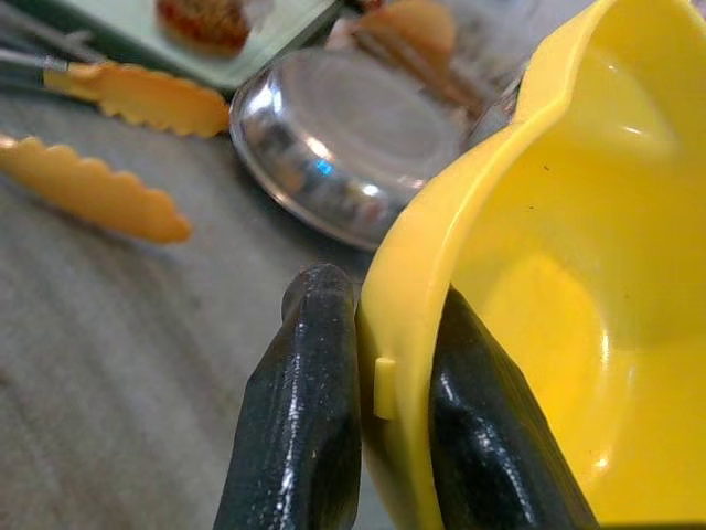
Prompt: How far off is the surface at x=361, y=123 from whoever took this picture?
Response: Approximately 0.250 metres.

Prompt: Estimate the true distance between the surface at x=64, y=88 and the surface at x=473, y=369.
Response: Approximately 0.250 metres.

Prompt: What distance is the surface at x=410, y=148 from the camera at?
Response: Approximately 0.254 metres.

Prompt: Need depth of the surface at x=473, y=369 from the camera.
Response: Approximately 0.059 metres.

